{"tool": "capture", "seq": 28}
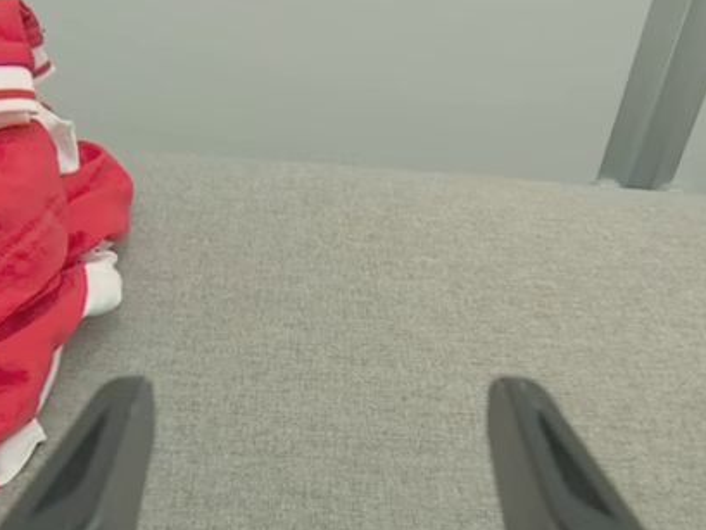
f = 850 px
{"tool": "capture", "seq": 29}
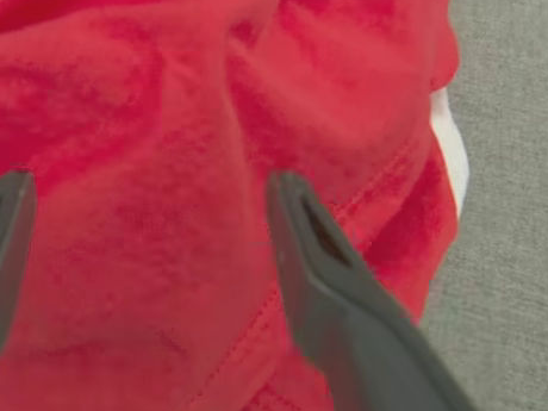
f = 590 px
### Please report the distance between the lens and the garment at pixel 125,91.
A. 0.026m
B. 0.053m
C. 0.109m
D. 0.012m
C. 0.109m

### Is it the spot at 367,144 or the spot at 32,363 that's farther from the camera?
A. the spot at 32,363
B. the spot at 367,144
B. the spot at 367,144

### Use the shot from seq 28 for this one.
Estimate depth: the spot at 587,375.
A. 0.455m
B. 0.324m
B. 0.324m

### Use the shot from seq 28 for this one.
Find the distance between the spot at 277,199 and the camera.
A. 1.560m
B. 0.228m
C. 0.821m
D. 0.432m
D. 0.432m

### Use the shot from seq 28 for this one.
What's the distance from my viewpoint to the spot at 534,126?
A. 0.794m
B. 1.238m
A. 0.794m

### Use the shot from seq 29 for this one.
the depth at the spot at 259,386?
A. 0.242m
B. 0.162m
B. 0.162m

